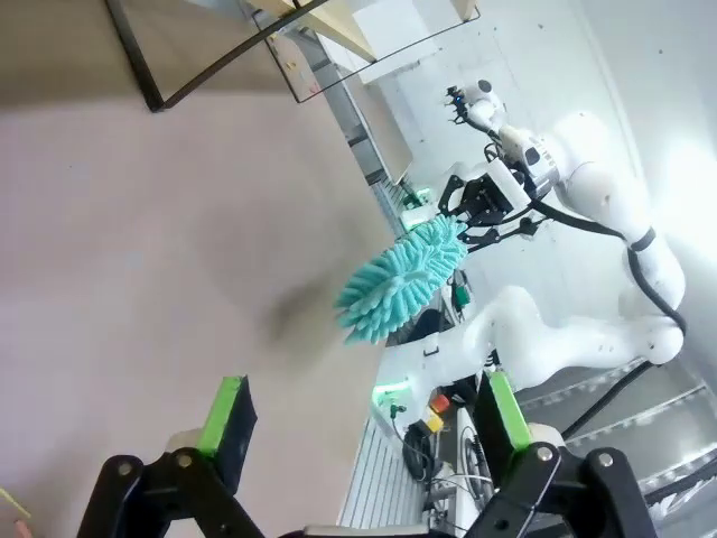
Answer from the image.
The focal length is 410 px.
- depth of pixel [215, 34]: 19.0 inches
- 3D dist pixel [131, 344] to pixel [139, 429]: 2.2 inches
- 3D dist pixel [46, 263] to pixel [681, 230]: 146.8 inches
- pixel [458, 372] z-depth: 32.3 inches
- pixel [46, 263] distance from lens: 7.5 inches
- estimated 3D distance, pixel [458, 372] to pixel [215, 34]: 30.1 inches
